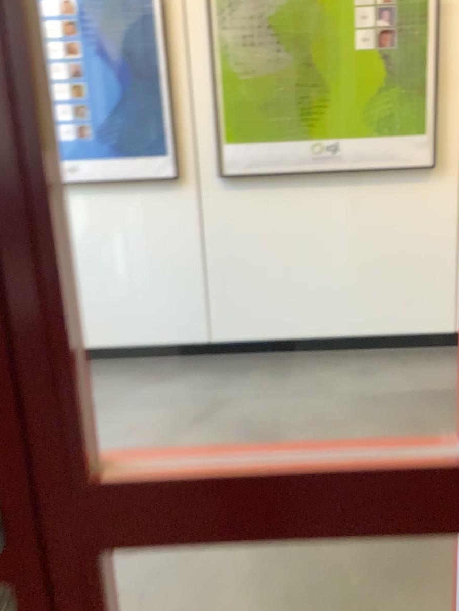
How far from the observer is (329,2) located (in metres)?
3.20

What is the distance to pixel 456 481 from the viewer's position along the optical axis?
869 millimetres

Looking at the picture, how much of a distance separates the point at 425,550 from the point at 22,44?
212 cm

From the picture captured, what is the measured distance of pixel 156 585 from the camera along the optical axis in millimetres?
2394

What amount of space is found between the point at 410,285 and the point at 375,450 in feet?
9.22

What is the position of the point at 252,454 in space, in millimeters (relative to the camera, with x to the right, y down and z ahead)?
(26, 164, 923)

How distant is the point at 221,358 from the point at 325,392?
552 mm

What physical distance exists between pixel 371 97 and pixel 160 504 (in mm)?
2696

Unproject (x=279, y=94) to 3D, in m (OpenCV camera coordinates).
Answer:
(0.20, -0.86, 3.32)

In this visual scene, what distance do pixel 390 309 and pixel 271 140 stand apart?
95cm

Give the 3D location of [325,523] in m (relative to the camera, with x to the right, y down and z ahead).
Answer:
(0.10, 0.23, 0.88)

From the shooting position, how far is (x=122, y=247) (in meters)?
3.64

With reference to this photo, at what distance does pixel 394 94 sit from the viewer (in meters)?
3.29

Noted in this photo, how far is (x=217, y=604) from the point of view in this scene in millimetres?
2296

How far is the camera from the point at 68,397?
2.87ft

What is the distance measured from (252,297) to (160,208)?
0.56 m

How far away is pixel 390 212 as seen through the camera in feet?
11.5

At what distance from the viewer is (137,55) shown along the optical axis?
334 centimetres
